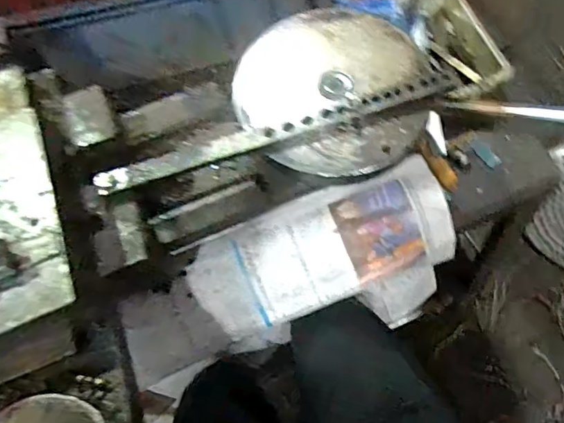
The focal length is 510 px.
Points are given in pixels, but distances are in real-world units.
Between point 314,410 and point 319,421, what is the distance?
1.2 cm

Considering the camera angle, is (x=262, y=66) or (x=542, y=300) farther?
(x=542, y=300)

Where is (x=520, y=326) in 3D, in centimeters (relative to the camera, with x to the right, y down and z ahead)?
(57.7, 28.0, 117.5)

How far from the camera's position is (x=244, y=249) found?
559 mm

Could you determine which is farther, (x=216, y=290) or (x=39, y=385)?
(x=216, y=290)

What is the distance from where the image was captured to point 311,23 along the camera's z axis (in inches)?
20.72

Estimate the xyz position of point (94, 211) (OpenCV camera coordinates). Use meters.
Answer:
(-0.159, -0.001, 0.483)

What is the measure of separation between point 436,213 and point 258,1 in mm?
333

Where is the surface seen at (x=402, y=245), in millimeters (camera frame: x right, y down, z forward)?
(132, 38, 547)

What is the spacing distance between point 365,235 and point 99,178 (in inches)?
10.23

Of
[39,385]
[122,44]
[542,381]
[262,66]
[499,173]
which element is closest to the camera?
[39,385]

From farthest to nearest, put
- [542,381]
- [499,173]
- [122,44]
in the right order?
1. [542,381]
2. [122,44]
3. [499,173]

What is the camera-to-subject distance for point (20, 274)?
406mm

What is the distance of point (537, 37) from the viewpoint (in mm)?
1770

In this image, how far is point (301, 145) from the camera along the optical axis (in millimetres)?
464

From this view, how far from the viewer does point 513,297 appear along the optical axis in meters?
1.184

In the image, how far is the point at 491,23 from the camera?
176.1 centimetres

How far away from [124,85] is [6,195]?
0.299 meters

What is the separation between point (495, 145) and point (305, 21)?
10.33 inches

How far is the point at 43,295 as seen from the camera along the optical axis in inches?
15.56

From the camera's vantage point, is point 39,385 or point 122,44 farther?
point 122,44

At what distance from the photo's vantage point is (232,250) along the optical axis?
1.827 ft

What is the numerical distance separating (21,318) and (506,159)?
19.55 inches
